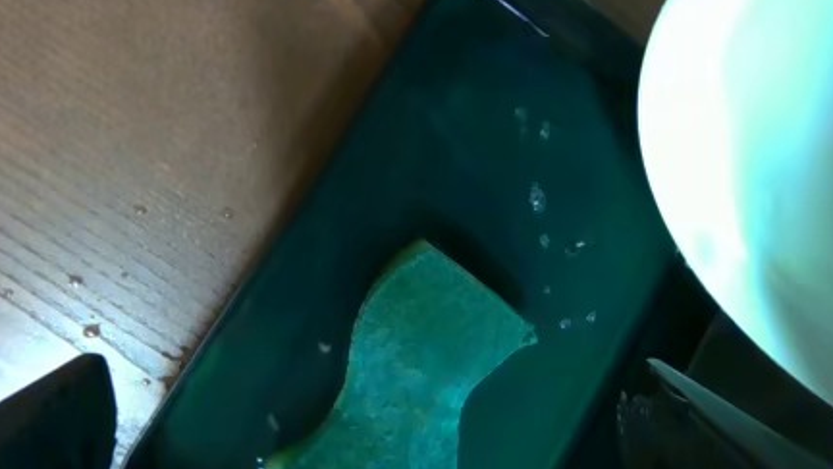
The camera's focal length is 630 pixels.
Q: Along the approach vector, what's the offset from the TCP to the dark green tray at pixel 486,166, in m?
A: 0.194 m ahead.
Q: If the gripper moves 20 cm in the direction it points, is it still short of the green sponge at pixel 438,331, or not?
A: no
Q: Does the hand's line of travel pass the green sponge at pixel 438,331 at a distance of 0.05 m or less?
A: no
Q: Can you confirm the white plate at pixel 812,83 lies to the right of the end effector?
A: yes
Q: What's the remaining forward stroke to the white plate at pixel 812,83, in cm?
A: It's 9.5 cm.
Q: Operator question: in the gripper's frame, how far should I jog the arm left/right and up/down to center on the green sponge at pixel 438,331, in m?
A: It's 0.029 m right and 0.101 m down.
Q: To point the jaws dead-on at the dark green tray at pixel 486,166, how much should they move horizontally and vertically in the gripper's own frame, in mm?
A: It's 56 mm right and 56 mm down.
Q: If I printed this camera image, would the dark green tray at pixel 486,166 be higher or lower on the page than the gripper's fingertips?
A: In the camera image, the dark green tray at pixel 486,166 appears higher than the gripper's fingertips.
